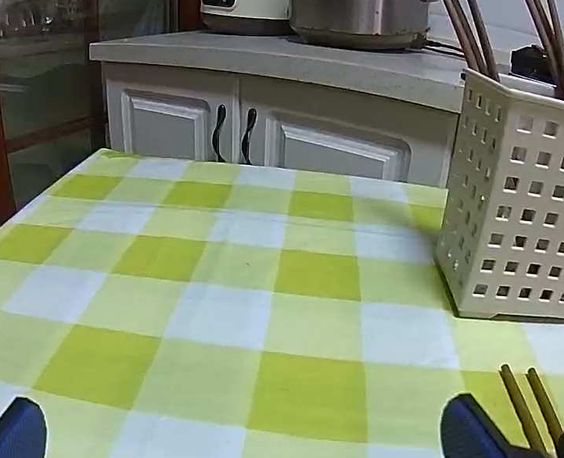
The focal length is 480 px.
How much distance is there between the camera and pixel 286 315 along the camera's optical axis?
29.1cm

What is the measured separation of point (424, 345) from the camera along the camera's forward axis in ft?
0.900

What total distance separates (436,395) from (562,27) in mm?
1102

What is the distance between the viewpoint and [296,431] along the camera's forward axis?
21.1 centimetres

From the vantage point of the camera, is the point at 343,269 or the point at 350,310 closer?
the point at 350,310

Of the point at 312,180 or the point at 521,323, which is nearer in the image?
the point at 521,323

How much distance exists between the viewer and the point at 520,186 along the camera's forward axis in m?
0.253

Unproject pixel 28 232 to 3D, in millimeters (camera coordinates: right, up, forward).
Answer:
(-210, 0, 364)

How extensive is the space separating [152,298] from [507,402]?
222 mm

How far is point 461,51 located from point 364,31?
13.79 inches

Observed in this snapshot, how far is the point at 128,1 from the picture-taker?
122.6 cm

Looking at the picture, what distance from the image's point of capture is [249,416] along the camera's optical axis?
218 millimetres

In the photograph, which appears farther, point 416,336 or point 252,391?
point 416,336

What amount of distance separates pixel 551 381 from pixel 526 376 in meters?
0.018

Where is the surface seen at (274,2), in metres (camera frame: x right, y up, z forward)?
(-0.010, 0.528, 1.041)

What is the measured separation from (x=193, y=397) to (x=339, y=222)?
0.745 ft

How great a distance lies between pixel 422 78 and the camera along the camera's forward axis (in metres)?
0.633

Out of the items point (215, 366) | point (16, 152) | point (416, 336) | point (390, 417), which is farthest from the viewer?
point (16, 152)

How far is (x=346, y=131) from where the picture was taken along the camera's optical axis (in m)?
0.757

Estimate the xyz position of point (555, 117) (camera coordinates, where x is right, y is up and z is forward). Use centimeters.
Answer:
(15.1, 6.4, 23.3)

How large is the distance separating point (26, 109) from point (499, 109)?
3.646ft

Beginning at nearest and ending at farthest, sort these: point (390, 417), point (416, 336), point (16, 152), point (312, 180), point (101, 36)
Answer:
point (390, 417) < point (416, 336) < point (312, 180) < point (16, 152) < point (101, 36)

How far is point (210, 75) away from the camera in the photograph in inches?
33.66
